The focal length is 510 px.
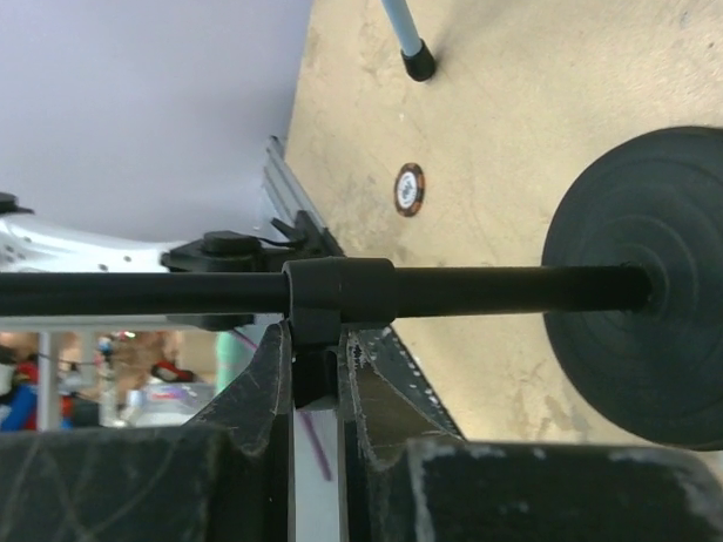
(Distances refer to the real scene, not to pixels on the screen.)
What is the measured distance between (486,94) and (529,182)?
6.7 cm

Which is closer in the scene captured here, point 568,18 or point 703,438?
point 703,438

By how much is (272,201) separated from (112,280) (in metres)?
0.584

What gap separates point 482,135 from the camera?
0.307 m

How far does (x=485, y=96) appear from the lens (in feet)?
1.003

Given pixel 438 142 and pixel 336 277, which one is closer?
pixel 336 277

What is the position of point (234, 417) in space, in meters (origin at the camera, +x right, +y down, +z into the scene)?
(-0.021, 0.024, 0.083)

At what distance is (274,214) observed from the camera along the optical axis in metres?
0.707

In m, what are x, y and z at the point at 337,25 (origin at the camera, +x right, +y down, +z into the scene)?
(-0.025, -0.250, 0.518)

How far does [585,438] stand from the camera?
0.238 meters

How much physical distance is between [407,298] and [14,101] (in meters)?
0.641

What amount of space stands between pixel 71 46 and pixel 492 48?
0.512m

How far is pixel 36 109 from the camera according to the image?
23.19 inches

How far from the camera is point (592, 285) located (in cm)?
17.5

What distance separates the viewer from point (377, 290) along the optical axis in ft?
0.466

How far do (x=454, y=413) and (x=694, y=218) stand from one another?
0.627ft

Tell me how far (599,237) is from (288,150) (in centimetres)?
51.4

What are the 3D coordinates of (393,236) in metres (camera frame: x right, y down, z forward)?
(0.024, -0.027, 0.402)

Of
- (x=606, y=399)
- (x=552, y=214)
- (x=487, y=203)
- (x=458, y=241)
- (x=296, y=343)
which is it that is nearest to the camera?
(x=296, y=343)

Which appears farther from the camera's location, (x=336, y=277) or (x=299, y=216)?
(x=299, y=216)

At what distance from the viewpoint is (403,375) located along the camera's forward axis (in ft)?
1.248

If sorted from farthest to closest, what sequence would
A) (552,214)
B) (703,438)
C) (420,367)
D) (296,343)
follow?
1. (420,367)
2. (552,214)
3. (703,438)
4. (296,343)

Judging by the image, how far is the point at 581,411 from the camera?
240 millimetres
